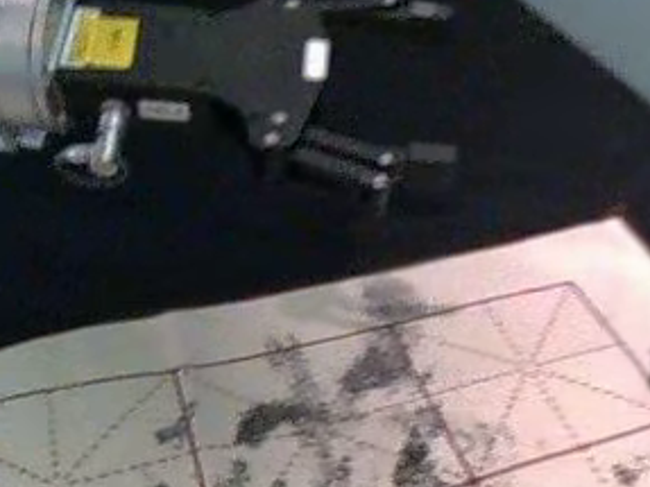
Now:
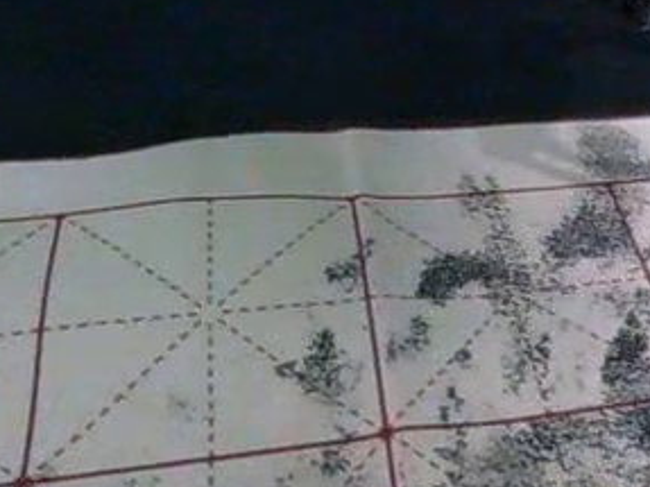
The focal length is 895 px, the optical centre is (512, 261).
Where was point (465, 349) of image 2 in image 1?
[280, 479]
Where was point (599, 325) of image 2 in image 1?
[388, 441]
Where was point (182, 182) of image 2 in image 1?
[21, 380]
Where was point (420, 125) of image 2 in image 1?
[227, 300]
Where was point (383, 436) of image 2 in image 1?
out of view
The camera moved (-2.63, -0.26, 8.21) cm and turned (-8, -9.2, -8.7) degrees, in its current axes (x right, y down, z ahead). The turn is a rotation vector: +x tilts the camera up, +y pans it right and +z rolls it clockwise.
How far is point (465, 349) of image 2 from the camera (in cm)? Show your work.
In image 1: (280, 479)
Lens distortion: small
Corrected for the turn = (280, 479) rotated by (8, 9.2, 8.7) degrees = (412, 321)
Disparity in x = 412 - 465 = -53 px
Pixels from centre = 412 - 512 = -100 px
Depth = (focal length * move right - pixels from centre * move ahead) / disparity = (895 * (-2.63) - (-100) * 8.21) / (-53) = (-2353.85 - (-821)) / (-53) = -1532.85 / (-53) = 28.9 cm
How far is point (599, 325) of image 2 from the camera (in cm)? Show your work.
In image 1: (388, 441)
Lens distortion: small
Corrected for the turn = (388, 441) rotated by (8, 9.2, 8.7) degrees = (517, 303)
Disparity in x = 517 - 599 = -82 px
Pixels from centre = 517 - 512 = 5 px
Depth = (focal length * move right - pixels from centre * move ahead) / disparity = (895 * (-2.63) - 5 * 8.21) / (-82) = (-2353.85 - 41.05) / (-82) = -2394.9 / (-82) = 29.2 cm
